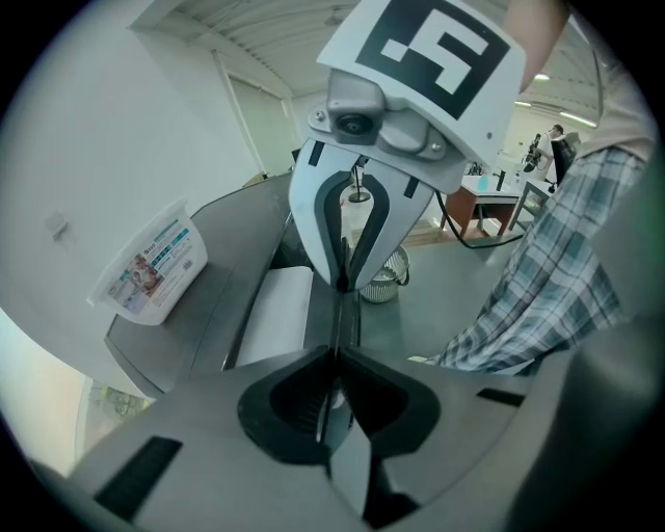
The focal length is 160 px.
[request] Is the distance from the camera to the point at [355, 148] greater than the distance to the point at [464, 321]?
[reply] No
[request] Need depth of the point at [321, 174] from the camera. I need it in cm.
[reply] 9.4
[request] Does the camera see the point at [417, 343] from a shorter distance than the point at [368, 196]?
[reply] Yes
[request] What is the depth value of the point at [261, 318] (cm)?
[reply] 16.0
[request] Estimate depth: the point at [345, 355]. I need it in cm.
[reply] 9.3
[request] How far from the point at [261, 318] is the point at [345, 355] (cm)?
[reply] 10.8
